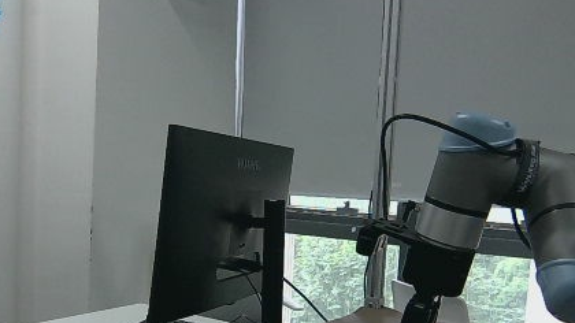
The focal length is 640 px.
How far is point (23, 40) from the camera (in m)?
2.45
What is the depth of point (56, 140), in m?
2.39
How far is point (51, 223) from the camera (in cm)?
242.7
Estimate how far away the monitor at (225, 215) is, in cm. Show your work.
Real size: about 31.1 cm
Endpoints: (215, 306), (234, 136)
Size in the image = sqrt((234 - 215)^2 + (306 - 136)^2) = 171 px
Depth = focal length * real size / size in the image = 640 * 31.1 / 171 = 116.4 cm
